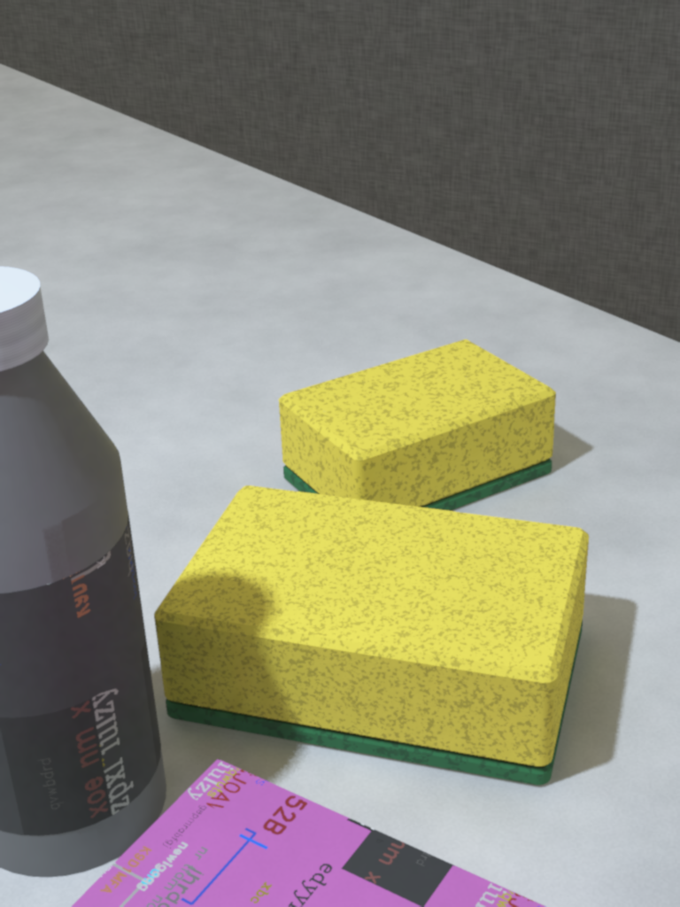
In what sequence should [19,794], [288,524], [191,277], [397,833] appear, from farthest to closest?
[191,277]
[288,524]
[397,833]
[19,794]

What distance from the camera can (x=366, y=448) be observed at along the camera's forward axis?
0.44 m

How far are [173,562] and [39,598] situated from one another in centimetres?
16.3

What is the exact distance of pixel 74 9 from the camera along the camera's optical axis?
117.85 inches

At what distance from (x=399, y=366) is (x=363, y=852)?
24.5 cm

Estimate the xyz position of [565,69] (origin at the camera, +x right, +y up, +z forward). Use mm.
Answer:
(453, 772, 2545)

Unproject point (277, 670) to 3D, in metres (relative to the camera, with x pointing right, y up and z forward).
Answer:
(-0.017, -0.060, 0.353)

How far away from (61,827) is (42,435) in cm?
10.6

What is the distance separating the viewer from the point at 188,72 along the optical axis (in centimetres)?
293.6

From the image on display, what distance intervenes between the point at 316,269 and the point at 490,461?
0.25 meters

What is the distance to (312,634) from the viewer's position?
0.35m

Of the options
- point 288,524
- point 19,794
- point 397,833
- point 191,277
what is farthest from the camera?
point 191,277

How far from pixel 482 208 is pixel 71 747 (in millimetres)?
2562

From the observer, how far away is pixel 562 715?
0.36m

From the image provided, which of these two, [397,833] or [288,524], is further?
[288,524]

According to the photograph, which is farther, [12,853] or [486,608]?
[486,608]

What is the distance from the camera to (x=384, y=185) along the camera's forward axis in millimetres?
2847

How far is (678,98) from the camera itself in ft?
8.11

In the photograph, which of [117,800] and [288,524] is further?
[288,524]

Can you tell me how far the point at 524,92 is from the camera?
260.4cm

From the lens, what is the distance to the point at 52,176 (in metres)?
0.85

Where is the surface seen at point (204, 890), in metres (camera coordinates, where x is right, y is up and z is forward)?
(-0.029, -0.095, 0.275)

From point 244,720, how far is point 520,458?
164mm
